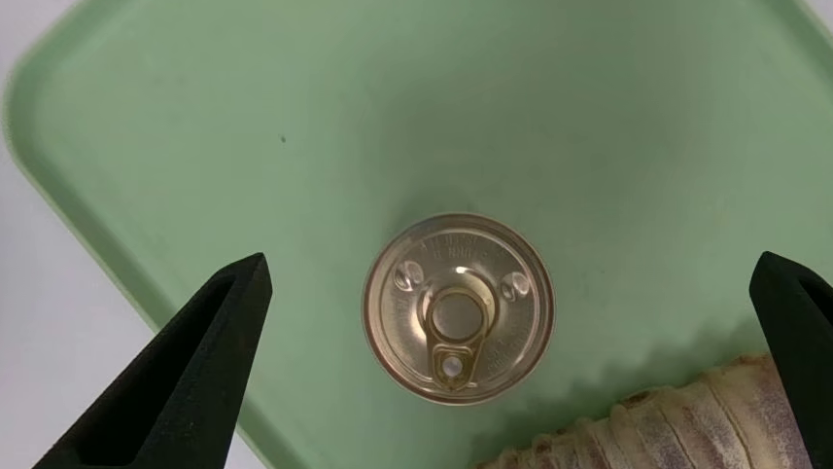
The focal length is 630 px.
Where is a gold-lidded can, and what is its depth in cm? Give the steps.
Position in the image: (460, 285)
Endpoints: (457, 214), (457, 404)
Size in the image = 404 − 214 = 190 px
Real size ≈ 6.6 cm
Depth = focal length × real size / size in the image = 630 × 6.6 / 190 = 21.9 cm
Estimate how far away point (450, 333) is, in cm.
22.0
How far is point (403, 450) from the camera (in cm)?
25.7
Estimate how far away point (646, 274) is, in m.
0.248
